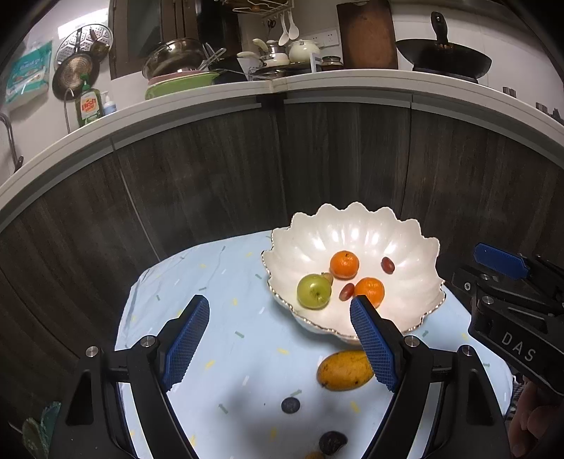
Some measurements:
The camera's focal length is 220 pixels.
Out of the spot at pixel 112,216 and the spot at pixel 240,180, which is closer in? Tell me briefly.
The spot at pixel 112,216, it seems.

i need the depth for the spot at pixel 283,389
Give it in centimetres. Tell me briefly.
Depth: 21.5 cm.

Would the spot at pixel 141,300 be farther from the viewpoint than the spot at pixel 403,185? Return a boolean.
false

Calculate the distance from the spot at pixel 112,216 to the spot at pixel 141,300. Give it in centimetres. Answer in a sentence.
I'd say 18.9 cm.

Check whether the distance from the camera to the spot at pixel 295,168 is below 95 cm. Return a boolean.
true

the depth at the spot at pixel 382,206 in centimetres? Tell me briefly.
Depth: 47.9 cm.

